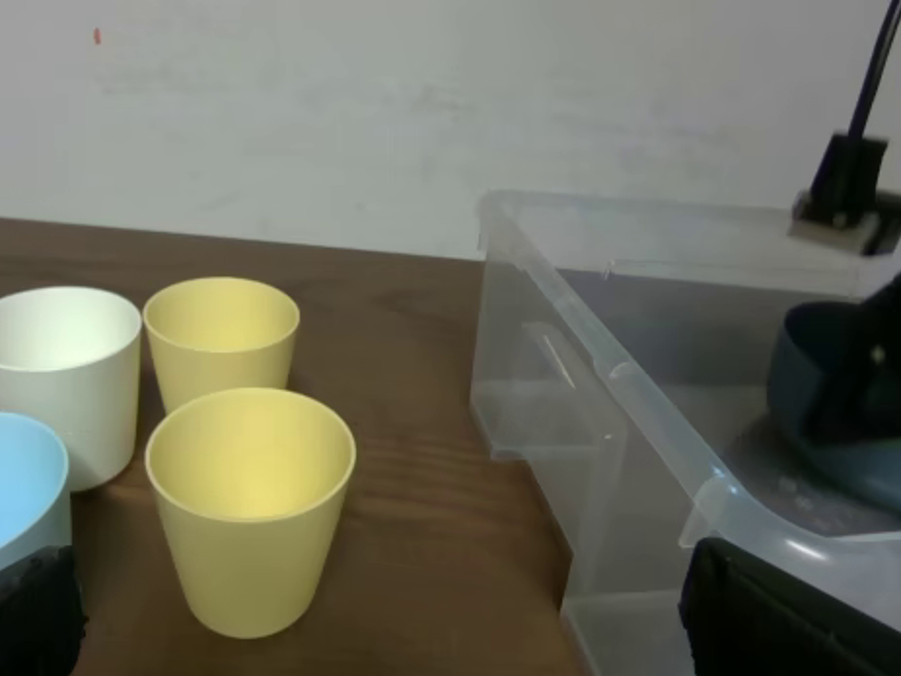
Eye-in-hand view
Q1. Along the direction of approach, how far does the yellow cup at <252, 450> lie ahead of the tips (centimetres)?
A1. 15.5 cm in the pointing direction.

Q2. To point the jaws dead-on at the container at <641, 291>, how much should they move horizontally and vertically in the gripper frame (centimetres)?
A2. The in-plane displacement from the gripper axis to the container at <641, 291> amounts to 17.5 cm right and 7.2 cm down.

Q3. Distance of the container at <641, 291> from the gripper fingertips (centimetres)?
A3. 36.7 cm, roughly.

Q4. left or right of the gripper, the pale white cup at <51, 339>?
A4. Left, judging by the image.

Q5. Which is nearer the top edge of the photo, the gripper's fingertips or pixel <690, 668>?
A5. The gripper's fingertips are closer to the top edge than pixel <690, 668>.

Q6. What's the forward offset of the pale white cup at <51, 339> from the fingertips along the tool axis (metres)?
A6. The pale white cup at <51, 339>: 0.223 m.

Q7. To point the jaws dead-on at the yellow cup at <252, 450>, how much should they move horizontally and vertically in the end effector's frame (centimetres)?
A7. The sideways and vertical offset from the gripper's axis to the yellow cup at <252, 450> is 5.1 cm left and 8.6 cm down.

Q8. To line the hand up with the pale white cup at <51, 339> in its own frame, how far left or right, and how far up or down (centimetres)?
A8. Move the gripper 16.4 cm left and 6.5 cm down.

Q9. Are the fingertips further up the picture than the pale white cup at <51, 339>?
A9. No.

